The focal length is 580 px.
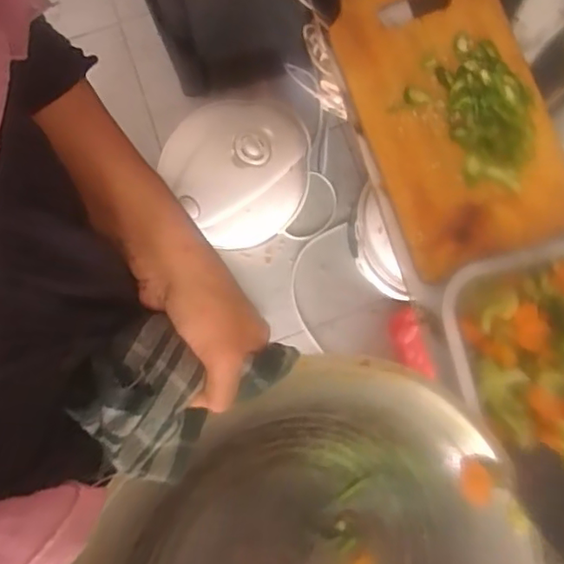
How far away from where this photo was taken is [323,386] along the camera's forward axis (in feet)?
1.545

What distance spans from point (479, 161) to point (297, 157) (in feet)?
1.750

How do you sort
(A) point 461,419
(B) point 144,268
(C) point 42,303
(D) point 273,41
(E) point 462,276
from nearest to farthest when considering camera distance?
1. (C) point 42,303
2. (B) point 144,268
3. (A) point 461,419
4. (E) point 462,276
5. (D) point 273,41

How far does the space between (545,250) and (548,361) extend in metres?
0.098

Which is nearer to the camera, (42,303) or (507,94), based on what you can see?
(42,303)

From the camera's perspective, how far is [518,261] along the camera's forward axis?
504 millimetres

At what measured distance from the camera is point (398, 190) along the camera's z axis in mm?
525

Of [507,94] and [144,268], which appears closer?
[144,268]

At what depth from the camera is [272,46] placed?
104.6 centimetres

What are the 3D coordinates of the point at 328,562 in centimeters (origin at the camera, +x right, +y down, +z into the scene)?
(4.2, 22.2, 54.6)

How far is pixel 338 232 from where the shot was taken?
4.141 ft

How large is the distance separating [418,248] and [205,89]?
2.596 ft

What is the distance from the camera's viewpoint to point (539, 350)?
47.7 cm

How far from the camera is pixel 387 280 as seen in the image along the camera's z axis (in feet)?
3.476

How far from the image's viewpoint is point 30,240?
0.245 meters

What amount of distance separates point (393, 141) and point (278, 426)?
261mm

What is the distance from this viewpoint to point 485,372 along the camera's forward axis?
0.498 meters

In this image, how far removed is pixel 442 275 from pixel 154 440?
0.291 metres

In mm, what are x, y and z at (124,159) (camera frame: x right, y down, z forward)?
(-96, -78, 354)

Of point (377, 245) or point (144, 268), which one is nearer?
point (144, 268)

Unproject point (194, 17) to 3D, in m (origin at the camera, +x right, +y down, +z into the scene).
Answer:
(-0.165, -0.503, 1.031)

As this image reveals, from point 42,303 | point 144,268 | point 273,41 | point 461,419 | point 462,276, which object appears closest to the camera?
point 42,303
